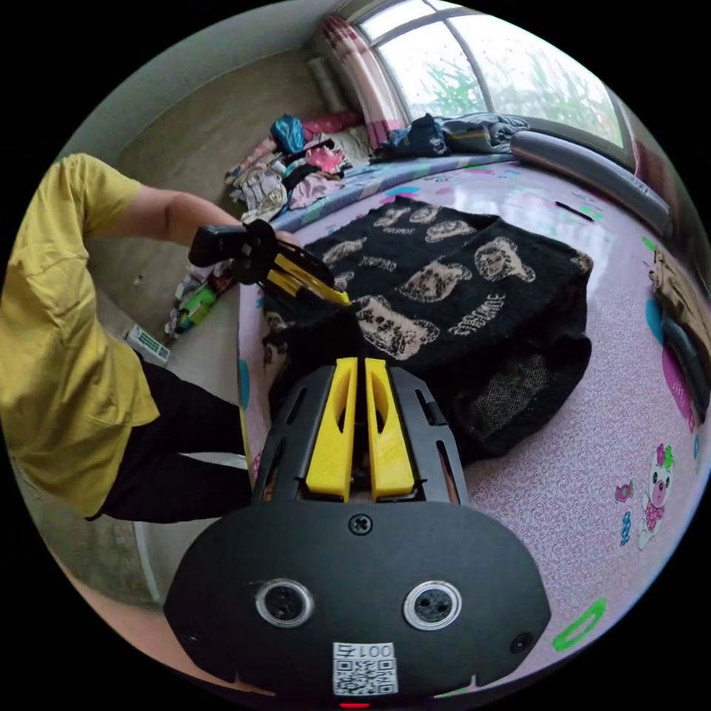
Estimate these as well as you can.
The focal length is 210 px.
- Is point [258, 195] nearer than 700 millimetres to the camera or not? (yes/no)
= no
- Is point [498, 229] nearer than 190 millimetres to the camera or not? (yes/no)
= no
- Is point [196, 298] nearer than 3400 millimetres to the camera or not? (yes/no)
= yes
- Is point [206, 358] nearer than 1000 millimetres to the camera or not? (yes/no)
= no
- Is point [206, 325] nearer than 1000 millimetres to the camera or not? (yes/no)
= no
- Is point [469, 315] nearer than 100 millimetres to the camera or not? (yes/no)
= no
